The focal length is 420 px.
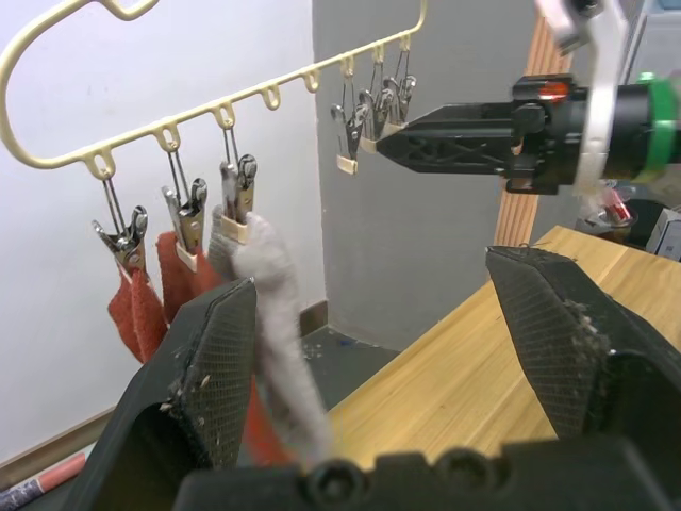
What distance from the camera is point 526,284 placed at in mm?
85

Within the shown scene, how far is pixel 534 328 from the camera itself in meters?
0.082

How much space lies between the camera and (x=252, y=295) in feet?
0.344

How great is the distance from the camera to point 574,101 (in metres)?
0.205

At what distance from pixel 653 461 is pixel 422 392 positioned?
343 millimetres

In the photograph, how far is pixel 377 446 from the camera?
33.6 centimetres

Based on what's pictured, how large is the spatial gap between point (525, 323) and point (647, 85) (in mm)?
185

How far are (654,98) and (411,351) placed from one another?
30.5 centimetres

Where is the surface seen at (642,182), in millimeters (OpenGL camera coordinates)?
(154, 37, -213)

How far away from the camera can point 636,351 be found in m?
0.062

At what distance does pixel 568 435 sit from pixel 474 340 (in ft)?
1.304

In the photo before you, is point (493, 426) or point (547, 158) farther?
point (493, 426)

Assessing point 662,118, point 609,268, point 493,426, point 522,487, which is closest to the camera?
point 522,487

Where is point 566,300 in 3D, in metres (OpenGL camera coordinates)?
(0.039, -0.008, -0.072)

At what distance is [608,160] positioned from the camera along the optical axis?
0.206 metres

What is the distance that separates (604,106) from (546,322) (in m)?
0.170

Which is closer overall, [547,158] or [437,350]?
[547,158]

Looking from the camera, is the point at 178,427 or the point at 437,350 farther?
the point at 437,350

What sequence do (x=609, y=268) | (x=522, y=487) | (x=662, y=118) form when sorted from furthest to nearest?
(x=609, y=268) > (x=662, y=118) > (x=522, y=487)

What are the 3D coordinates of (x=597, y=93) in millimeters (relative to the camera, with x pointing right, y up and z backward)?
(121, 76, -196)

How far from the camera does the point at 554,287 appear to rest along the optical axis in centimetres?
7.5

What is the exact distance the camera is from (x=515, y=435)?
0.346 metres

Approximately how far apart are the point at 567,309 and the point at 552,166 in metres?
0.168
